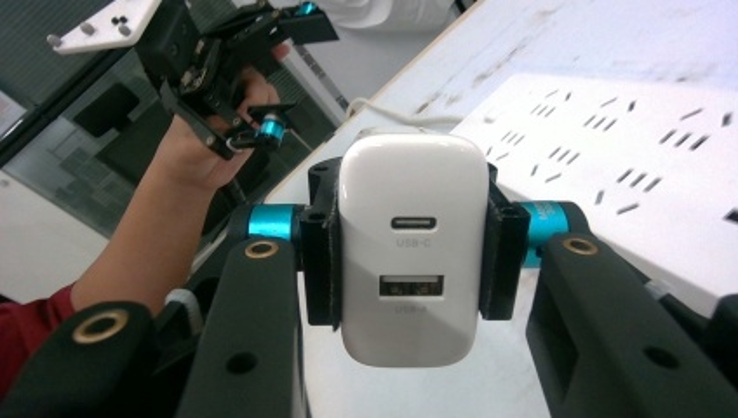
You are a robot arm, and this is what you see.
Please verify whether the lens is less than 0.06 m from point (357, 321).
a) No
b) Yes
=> a
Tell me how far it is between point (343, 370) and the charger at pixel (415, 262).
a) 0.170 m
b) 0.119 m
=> a
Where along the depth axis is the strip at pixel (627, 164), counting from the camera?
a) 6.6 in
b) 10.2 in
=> a
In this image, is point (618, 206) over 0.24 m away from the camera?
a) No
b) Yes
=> a
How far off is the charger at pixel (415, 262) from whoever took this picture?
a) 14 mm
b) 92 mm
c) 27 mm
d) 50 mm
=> b
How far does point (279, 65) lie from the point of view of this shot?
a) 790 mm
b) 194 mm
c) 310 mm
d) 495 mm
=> c
